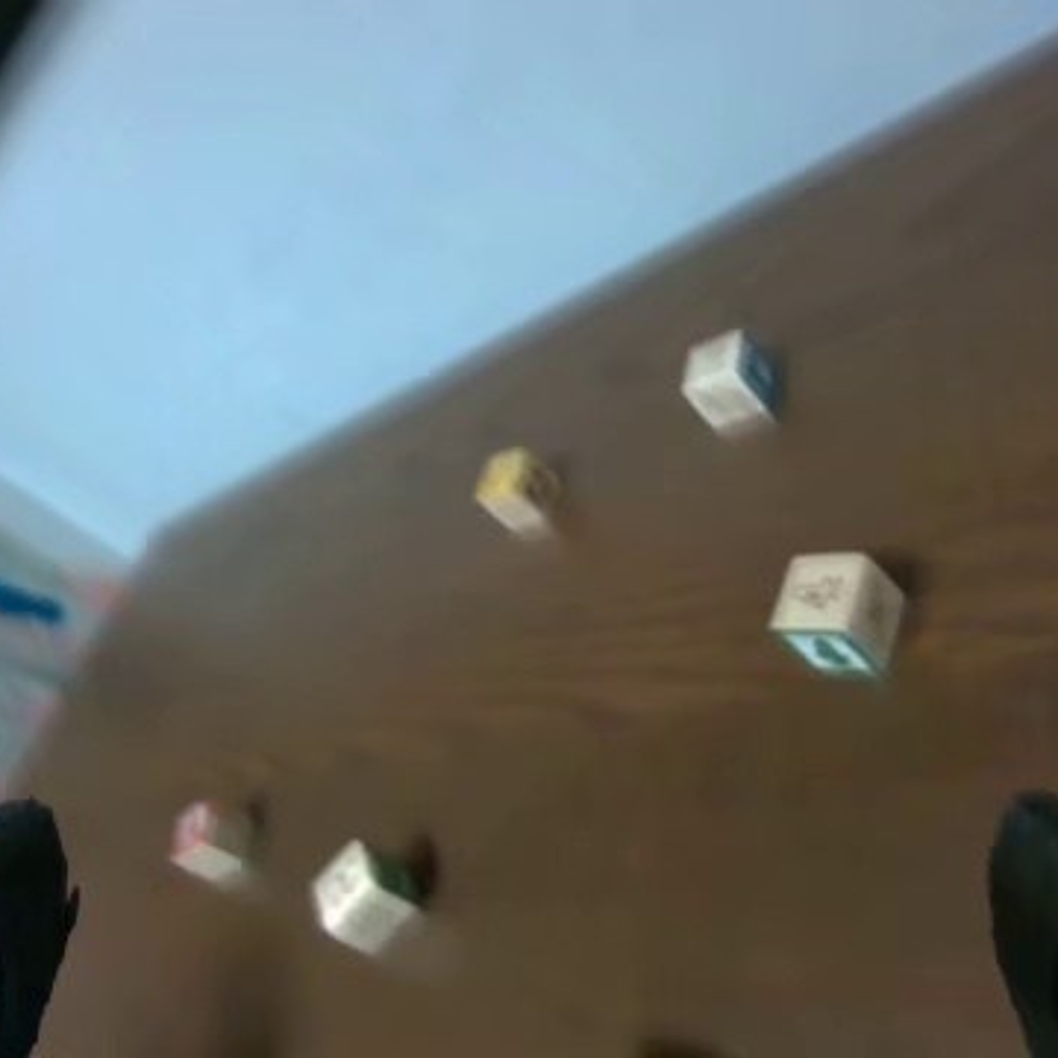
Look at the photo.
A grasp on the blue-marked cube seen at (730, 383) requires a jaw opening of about 5 centimeters.
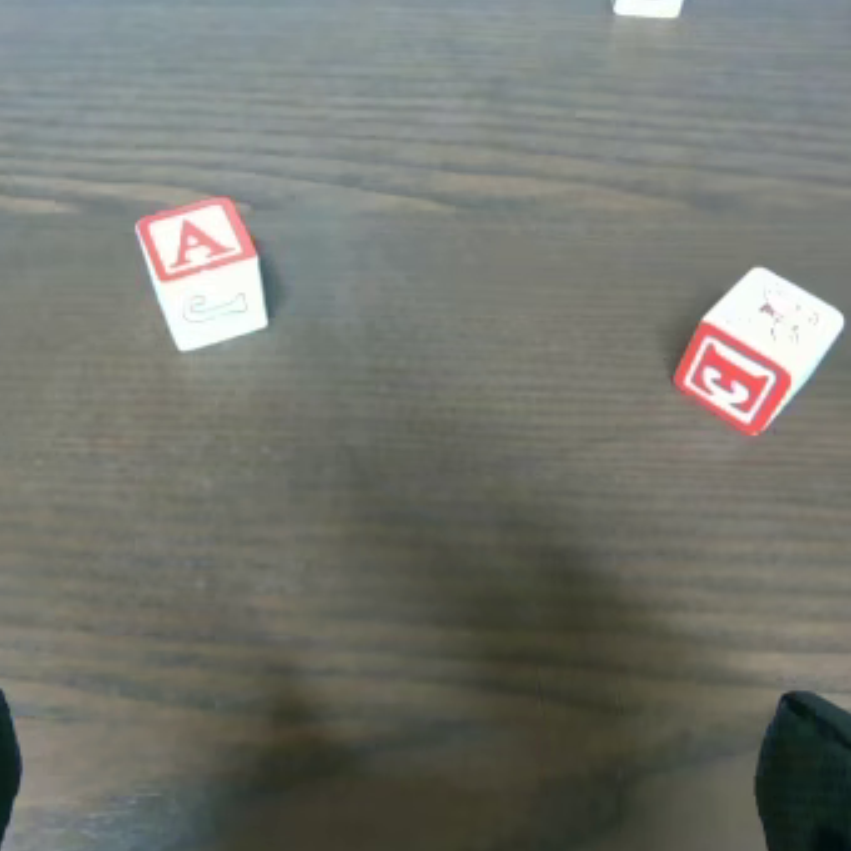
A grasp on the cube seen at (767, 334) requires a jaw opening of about 3 centimeters.
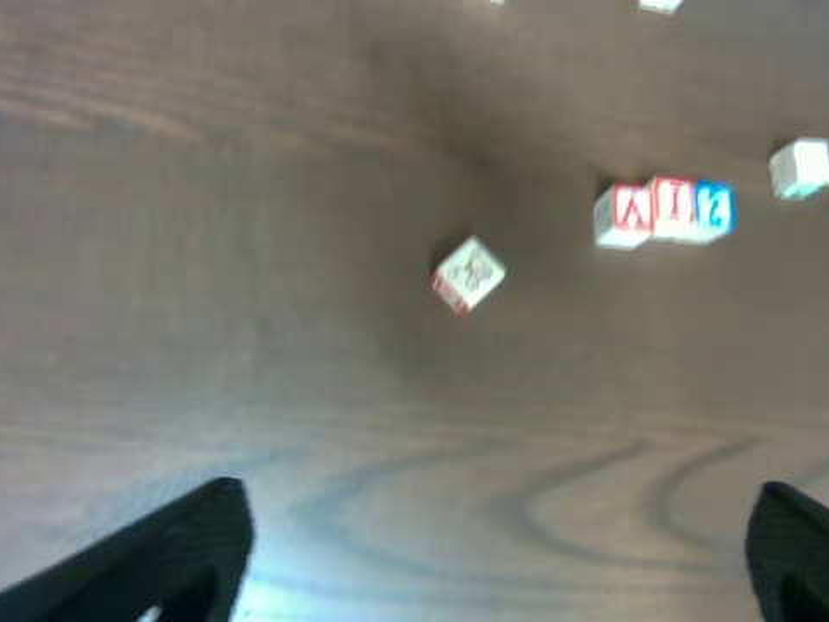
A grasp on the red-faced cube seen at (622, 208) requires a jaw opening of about 4 centimeters.
